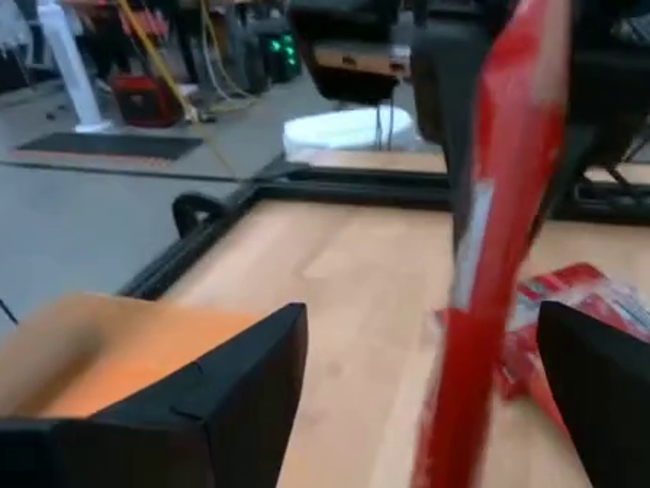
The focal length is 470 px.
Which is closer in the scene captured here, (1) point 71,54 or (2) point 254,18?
(1) point 71,54

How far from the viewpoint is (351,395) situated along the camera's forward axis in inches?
13.36

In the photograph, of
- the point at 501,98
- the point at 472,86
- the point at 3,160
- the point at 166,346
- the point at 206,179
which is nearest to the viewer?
the point at 501,98

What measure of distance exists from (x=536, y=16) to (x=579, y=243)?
43.3 centimetres

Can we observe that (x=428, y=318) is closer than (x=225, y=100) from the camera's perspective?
Yes

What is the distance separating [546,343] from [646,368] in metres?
0.030

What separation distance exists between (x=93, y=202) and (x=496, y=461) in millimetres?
3009

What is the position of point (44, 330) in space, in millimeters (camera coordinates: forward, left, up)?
(370, 205, -64)

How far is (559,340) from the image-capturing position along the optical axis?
0.090m

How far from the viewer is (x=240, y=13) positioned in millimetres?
4453

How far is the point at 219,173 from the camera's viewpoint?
3.034 metres

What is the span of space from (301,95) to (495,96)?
4.539 m

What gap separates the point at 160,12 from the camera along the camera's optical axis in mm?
4071

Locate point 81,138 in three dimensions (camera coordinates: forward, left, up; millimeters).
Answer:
(3956, 1905, 831)

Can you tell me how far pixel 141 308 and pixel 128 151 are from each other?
3.523 m

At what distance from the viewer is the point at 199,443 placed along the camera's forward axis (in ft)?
0.198

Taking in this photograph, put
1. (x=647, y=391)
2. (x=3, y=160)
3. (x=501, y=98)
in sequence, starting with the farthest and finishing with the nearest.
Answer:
(x=3, y=160) → (x=501, y=98) → (x=647, y=391)

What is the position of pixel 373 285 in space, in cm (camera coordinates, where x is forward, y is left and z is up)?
(44.9, -4.7, -4.0)

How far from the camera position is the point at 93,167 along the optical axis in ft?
11.072

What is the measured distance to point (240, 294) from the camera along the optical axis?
1.529 ft

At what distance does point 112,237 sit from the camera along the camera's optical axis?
249.6cm

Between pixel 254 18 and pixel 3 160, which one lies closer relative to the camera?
pixel 3 160

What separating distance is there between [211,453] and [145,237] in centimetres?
254.3
